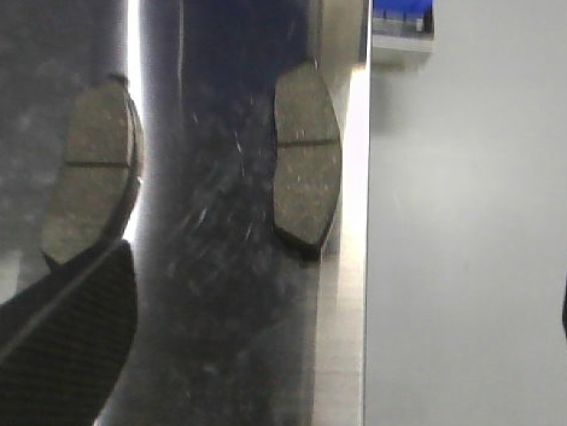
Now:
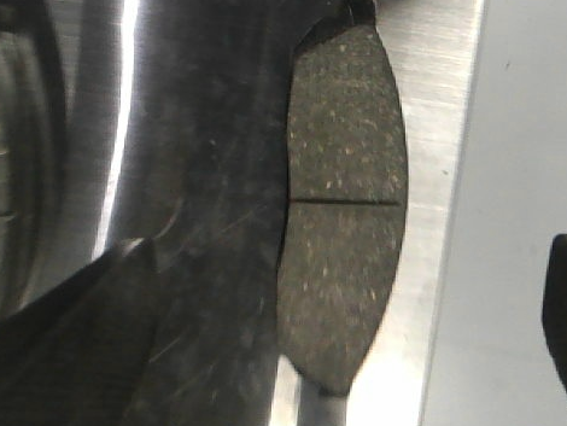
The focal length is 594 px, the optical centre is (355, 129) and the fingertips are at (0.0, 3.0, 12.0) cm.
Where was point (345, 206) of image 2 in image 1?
[307, 144]
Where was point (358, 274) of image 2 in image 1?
[317, 177]
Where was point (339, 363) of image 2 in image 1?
[311, 226]
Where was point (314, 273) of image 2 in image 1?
[293, 179]
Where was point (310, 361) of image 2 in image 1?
[294, 226]
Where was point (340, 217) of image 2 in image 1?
[305, 149]
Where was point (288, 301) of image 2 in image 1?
[280, 196]
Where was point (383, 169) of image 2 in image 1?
[325, 124]
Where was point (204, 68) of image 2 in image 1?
[229, 98]
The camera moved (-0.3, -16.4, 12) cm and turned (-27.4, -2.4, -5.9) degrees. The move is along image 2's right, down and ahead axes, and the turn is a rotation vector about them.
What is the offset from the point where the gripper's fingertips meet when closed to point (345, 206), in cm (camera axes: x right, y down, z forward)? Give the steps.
Match in image 1: (307, 144)
Lens distortion: small
Without the rotation = (307, 144) rotated by (27.4, 2.4, 5.9) degrees = (343, -164)
Shift in y = -164 − 206 = -370 px
Pixels from centre = -164 − 129 = -293 px
Depth = (focal length × move down − pixels from centre × move ahead) ÷ shift = (594 × (-16.4) − (-293) × 12) ÷ (-370) = (-9741.6 − (-3516)) ÷ (-370) = -6225.6 ÷ (-370) = 16.8 cm
Right of the camera = (x − centre x) × depth ÷ focal length = (345 − 355) × 16.8 ÷ 594 = -0.3 cm
Down from the camera = (y − centre y) × depth ÷ focal length = (206 − 129) × 16.8 ÷ 594 = 2.2 cm
From the fingertips = (right, down, depth) − fingertips = (-0.3, 2.2, 16.8) − (0.0, 3.0, 12.0) = (-0.3, -0.8, 4.8) cm
Between the fingers? no
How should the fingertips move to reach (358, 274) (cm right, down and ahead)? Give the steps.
Match in image 1: (317, 177)
Lens distortion: small
Without the rotation = (317, 177) rotated by (27.4, 2.4, 5.9) degrees = (351, -123)
Shift in y = -123 − 274 = -397 px
Pixels from centre = -123 − 129 = -252 px
Depth = (focal length × move down − pixels from centre × move ahead) ÷ shift = (594 × (-16.4) − (-252) × 12) ÷ (-397) = (-9741.6 − (-3024)) ÷ (-397) = -6717.6 ÷ (-397) = 16.9 cm
Right of the camera = (x − centre x) × depth ÷ focal length = (358 − 355) × 16.9 ÷ 594 = 0.1 cm
Down from the camera = (y − centre y) × depth ÷ focal length = (274 − 129) × 16.9 ÷ 594 = 4.1 cm
From the fingertips = (right, down, depth) − fingertips = (0.1, 4.1, 16.9) − (0.0, 3.0, 12.0) = (0.1, 1.1, 4.9) cm
Between the fingers? no
